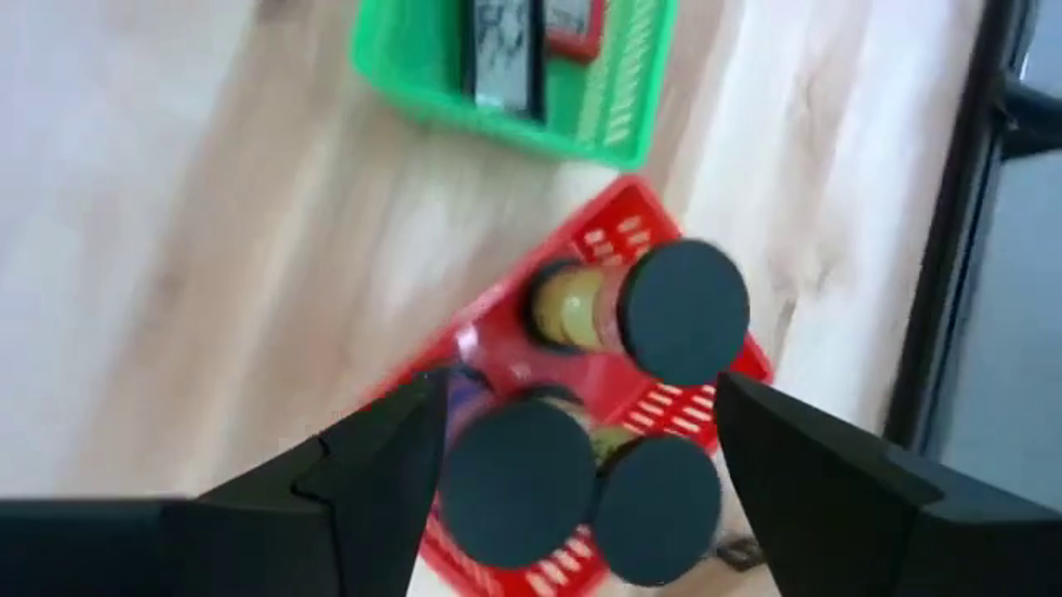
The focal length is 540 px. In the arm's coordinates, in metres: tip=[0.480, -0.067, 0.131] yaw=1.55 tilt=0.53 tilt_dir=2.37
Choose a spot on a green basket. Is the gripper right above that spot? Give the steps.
Green basket: at (603, 97)
Where the gripper would land: (437, 349)
Offset right in the picture ≈ 0.069 m
Offset up in the picture ≈ 0.113 m
Picture right, in the arm's axes = (cos(yaw), sin(yaw)) = (cos(1.55), sin(1.55)) = (0.021, 1.000)
Picture up, in the arm's axes = (-sin(yaw), cos(yaw)) = (-1.000, 0.021)
Move = offset right * picture right + offset up * picture up = 0.069 * (0.021, 1.000) + 0.113 * (-1.000, 0.021) = (-0.112, 0.071) m
Goal = tip + move = (0.480, -0.067) + (-0.112, 0.071) = (0.368, 0.004) m
Length of the move = sqrt((-0.112)^2 + 0.071^2) = 0.133 m
Lined up (within 0.02 m)? 0.133 >= 0.02, so no
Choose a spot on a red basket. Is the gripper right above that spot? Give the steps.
Red basket: at (621, 224)
Where the gripper would land: (437, 349)
Offset right in the picture ≈ 0.070 m
Offset up in the picture ≈ 0.053 m
Picture right, in the arm's axes = (cos(yaw), sin(yaw)) = (cos(1.55), sin(1.55)) = (0.021, 1.000)
Picture up, in the arm's axes = (-sin(yaw), cos(yaw)) = (-1.000, 0.021)
Move = offset right * picture right + offset up * picture up = 0.070 * (0.021, 1.000) + 0.053 * (-1.000, 0.021) = (-0.052, 0.071) m
Goal = tip + move = (0.480, -0.067) + (-0.052, 0.071) = (0.428, 0.004) m
Length of the move = sqrt((-0.052)^2 + 0.071^2) = 0.088 m
Lined up (within 0.02 m)? 0.088 >= 0.02, so no
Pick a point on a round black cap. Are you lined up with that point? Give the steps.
Round black cap: at (518, 466)
Where the gripper would land: (437, 349)
Offset right in the picture ≈ 0.001 m
Offset up in the picture ≈ -0.025 m
Picture right, in the arm's axes = (cos(yaw), sin(yaw)) = (cos(1.55), sin(1.55)) = (0.021, 1.000)
Picture up, in the arm's axes = (-sin(yaw), cos(yaw)) = (-1.000, 0.021)
Move = offset right * picture right + offset up * picture up = 0.001 * (0.021, 1.000) + (-0.025) * (-1.000, 0.021) = (0.025, 0.000) m
Goal = tip + move = (0.480, -0.067) + (0.025, 0.000) = (0.505, -0.067) m
Length of the move = sqrt(0.025^2 + 0.000^2) = 0.025 m
Lined up (within 0.02 m)? 0.025 >= 0.02, so no
